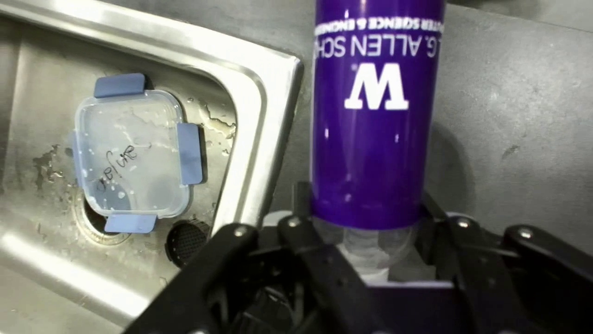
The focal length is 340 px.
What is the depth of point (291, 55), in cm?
27.3
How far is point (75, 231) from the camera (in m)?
0.523
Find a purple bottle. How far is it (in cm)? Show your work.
Pixel: (375, 135)
Opposite edges: (313, 112), (431, 115)
Apparent size = sqrt((431 - 313)^2 + (115 - 112)^2) = 118 px
Actual size ≈ 4.6 cm
Depth = focal length * actual size / apparent size = 340 * 4.6 / 118 = 13.3 cm
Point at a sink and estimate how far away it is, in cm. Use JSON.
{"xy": [257, 87], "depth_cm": 28.0}
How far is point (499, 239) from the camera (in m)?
0.126
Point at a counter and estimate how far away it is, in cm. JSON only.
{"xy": [518, 139], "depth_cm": 23.6}
